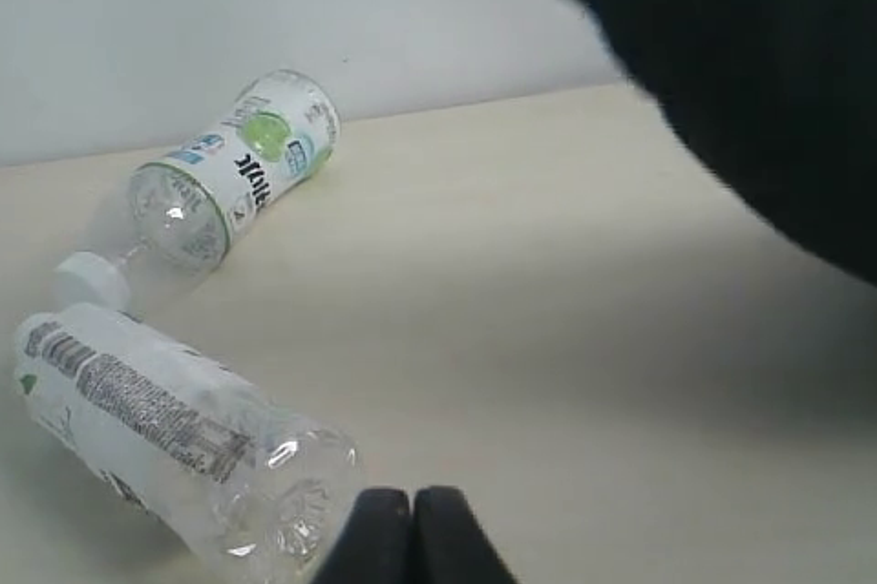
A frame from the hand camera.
Input: In the camera image, does the green-white label @ [236, 166] fail to be on the gripper's left? Format: JSON
Output: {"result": "no"}
Input: Would the green-white label @ [236, 166] survive a crop that discards everything to the left of the gripper? Format: JSON
Output: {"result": "no"}
Input: A robot ignoring depth compares the image sizes of the white barcode label @ [174, 431] and the green-white label @ [236, 166]. Would it underestimate or overestimate the true size of the white barcode label @ [174, 431] relative to the green-white label @ [236, 166]? Format: JSON
Output: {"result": "overestimate"}
